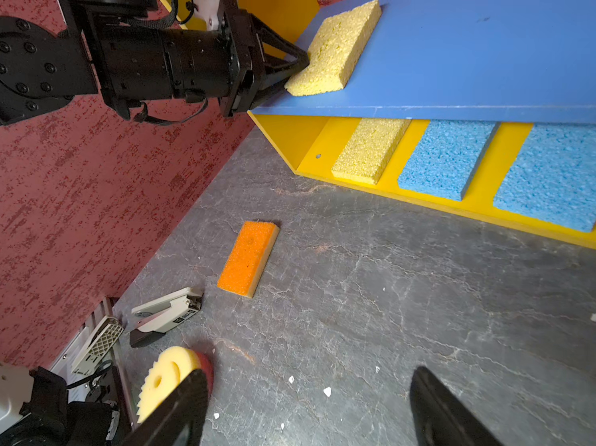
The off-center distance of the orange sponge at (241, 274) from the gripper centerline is 9.8 cm to the left.
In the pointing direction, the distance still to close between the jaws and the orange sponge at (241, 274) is 27.9 cm.
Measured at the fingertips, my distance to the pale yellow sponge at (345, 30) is 35.1 cm.
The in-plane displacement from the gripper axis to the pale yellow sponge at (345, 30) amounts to 4.6 cm to the right and 14.6 cm up.
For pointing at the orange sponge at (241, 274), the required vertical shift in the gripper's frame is down.
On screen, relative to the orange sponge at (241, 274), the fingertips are lower.
